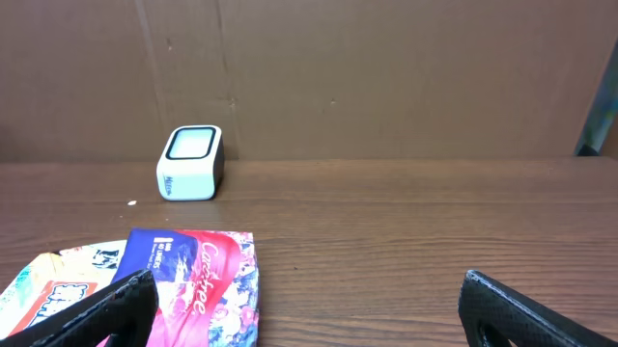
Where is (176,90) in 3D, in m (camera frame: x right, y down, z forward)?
(-0.251, -0.159, 0.603)

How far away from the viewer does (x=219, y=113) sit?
0.619 m

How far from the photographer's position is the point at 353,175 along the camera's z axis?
57.2 centimetres

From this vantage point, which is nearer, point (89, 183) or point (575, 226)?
point (575, 226)

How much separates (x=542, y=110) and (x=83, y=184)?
865mm

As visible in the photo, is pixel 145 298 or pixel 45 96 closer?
pixel 145 298

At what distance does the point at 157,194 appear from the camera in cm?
53.1

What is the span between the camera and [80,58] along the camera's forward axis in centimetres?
58.6

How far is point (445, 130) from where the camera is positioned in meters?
0.610

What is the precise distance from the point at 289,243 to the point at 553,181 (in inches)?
18.52

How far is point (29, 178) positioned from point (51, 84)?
7.49 inches

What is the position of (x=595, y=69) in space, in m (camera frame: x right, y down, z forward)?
(0.509, -0.181, 0.547)

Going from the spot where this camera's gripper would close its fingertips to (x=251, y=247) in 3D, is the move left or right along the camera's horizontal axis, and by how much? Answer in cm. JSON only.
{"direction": "left", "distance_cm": 5.3}

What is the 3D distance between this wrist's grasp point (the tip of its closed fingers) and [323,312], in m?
0.234

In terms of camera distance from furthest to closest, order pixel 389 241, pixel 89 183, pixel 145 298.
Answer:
1. pixel 89 183
2. pixel 389 241
3. pixel 145 298

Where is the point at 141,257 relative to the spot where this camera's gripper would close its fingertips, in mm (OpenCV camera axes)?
(-142, 39, 174)

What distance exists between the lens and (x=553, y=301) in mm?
309

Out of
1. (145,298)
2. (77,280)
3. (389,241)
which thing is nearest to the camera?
(145,298)

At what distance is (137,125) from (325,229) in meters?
0.463

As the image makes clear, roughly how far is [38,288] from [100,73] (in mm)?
465

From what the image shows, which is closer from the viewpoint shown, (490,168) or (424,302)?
(424,302)

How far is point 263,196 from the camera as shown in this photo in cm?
51.4

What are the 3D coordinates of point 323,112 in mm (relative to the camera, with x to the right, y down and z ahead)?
(33, -116, 608)

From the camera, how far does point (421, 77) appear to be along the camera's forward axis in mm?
570

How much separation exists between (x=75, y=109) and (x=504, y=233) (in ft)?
2.593

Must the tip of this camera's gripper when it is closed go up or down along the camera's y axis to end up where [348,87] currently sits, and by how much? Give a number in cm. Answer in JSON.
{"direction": "up", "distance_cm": 19.4}

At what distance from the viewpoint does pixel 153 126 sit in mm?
638
